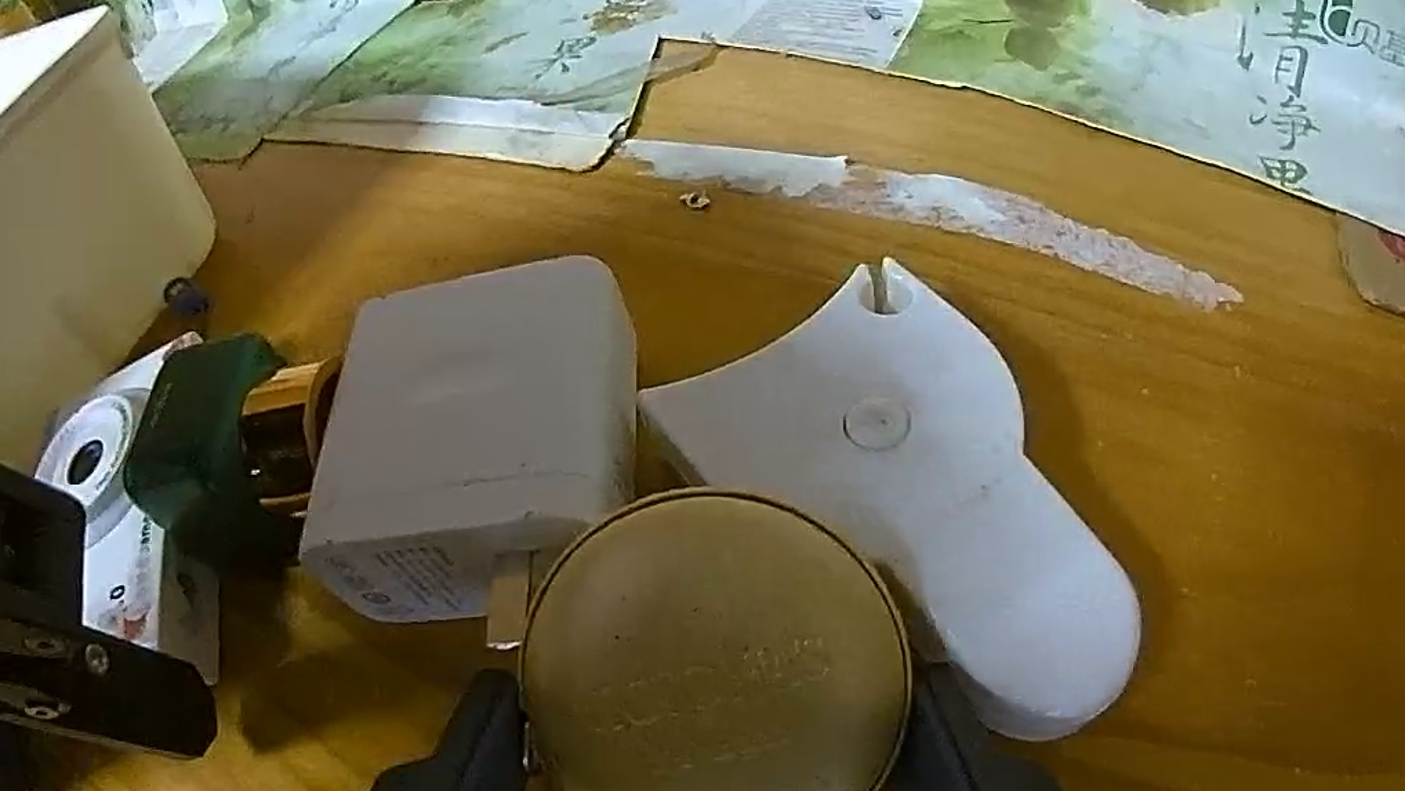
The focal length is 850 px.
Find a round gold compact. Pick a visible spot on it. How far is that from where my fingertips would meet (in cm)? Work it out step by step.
Where the fingertips would meet: pixel (724, 701), depth: about 12.9 cm
Round gold compact: pixel (715, 664), depth: about 10.6 cm
Ahead = object depth - fingertip depth = 10.6 - 12.9 = -2.3 cm
Right of the fingertips: about -0.1 cm
Down from the fingertips: about -1.1 cm
Distance = sqrt(ahead^2 + right^2 + down^2) = sqrt((-2.3)^2 + (-0.1)^2 + (-1.1)^2) = 2.6 cm
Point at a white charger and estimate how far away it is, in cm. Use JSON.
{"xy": [478, 441], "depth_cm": 13.0}
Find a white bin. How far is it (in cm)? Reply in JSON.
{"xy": [10, 329], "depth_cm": 16.7}
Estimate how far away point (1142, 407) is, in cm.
14.6
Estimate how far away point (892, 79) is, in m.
0.211
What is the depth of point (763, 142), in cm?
20.4
